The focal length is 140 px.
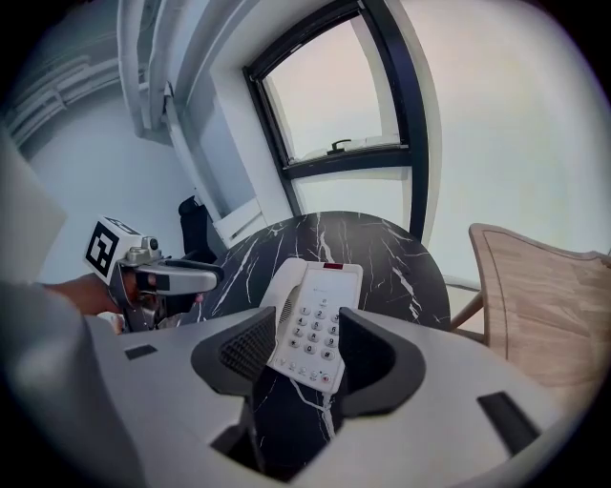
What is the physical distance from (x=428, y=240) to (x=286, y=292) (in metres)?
0.887

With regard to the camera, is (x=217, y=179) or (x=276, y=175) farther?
(x=217, y=179)

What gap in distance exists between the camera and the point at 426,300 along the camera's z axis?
0.693 ft

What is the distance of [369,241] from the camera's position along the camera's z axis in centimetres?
40.1

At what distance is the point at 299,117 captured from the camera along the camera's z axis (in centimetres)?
77.4

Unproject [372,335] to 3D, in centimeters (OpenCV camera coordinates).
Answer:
(3.3, 4.7, 6.0)

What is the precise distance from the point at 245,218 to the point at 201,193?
0.806 m

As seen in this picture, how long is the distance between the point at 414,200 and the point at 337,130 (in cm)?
57.4

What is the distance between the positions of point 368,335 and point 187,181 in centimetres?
196.1

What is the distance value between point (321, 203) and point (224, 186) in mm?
936

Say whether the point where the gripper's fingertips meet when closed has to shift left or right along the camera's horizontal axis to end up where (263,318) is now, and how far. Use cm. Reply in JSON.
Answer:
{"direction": "left", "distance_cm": 1.9}

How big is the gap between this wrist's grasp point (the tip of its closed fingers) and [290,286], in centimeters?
14.6

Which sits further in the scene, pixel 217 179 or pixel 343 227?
pixel 217 179

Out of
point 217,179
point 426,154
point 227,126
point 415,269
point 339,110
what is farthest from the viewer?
point 217,179

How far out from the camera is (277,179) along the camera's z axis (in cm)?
104.7

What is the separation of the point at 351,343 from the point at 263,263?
1.401ft

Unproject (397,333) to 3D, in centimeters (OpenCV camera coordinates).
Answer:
(4.4, 4.5, 5.6)

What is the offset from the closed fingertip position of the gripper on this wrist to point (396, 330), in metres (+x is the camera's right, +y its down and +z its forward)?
(0.052, -0.008, -0.048)

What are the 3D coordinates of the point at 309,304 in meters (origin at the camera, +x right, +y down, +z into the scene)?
(0.005, 0.109, 0.235)

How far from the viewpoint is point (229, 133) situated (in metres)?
0.728

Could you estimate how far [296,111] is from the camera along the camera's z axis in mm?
751

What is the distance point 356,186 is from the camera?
2.738 feet

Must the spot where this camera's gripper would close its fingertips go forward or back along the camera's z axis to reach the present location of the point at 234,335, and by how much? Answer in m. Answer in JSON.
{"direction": "back", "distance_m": 0.053}

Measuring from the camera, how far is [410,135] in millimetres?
444

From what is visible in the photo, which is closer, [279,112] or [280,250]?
[280,250]

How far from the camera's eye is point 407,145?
0.489 metres

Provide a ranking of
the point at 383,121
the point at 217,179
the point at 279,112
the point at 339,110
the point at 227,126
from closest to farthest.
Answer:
the point at 383,121
the point at 339,110
the point at 227,126
the point at 279,112
the point at 217,179
